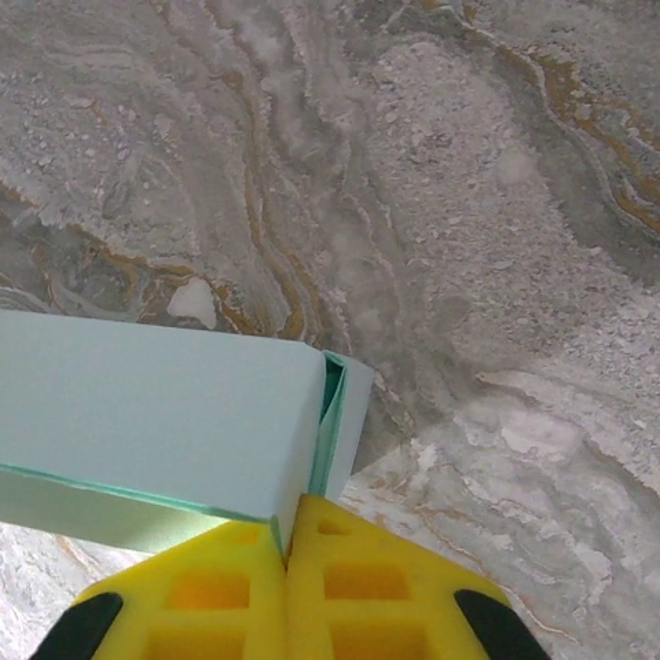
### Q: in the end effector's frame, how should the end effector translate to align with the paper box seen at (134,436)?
Left 2.1 cm, up 2.7 cm

